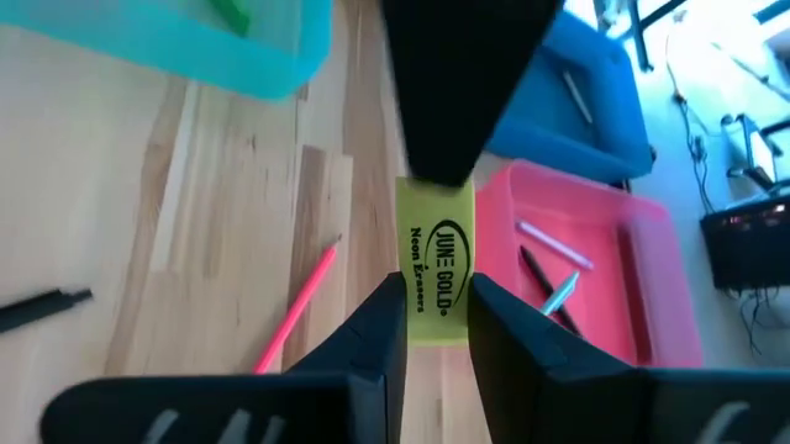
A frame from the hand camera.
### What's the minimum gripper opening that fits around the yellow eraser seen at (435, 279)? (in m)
Roughly 0.018 m.

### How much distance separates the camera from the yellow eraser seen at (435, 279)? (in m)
Depth: 0.100 m.

